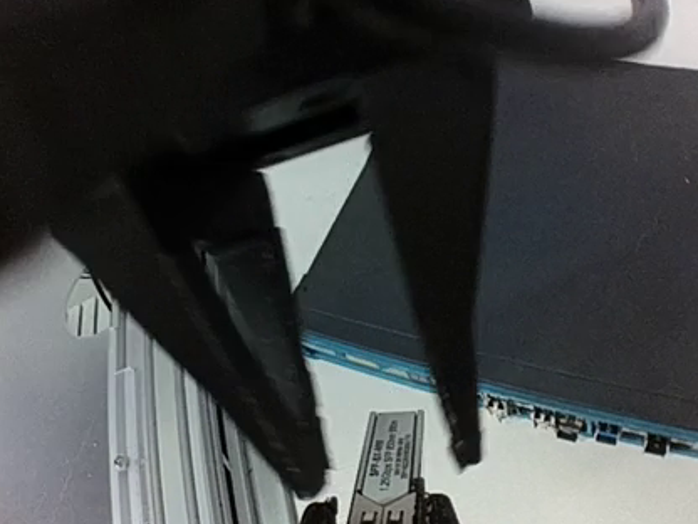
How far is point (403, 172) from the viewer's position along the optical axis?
0.284 ft

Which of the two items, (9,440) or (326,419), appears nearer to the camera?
(326,419)

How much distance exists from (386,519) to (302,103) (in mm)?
76

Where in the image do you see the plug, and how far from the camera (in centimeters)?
(386, 474), 11.6 centimeters

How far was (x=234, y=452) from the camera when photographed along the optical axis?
1.308 ft

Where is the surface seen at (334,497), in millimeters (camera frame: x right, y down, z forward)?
(-10, 149, 346)

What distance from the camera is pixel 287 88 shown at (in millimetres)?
84

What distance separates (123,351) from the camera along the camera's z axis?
0.479 m

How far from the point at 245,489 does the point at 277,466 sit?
0.293m

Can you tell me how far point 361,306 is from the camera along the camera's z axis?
372 mm

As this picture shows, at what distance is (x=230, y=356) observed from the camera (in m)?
0.104

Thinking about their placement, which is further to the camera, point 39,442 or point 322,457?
point 39,442

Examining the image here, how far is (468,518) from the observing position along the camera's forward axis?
31.5 cm

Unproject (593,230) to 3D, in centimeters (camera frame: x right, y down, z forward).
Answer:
(15.4, -1.9, 34.1)

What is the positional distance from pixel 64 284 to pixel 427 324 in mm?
570

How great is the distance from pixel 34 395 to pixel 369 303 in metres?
0.357

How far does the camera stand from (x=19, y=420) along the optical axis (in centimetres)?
48.4

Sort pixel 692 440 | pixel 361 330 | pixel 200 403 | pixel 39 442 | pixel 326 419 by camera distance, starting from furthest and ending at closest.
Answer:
1. pixel 39 442
2. pixel 200 403
3. pixel 326 419
4. pixel 361 330
5. pixel 692 440
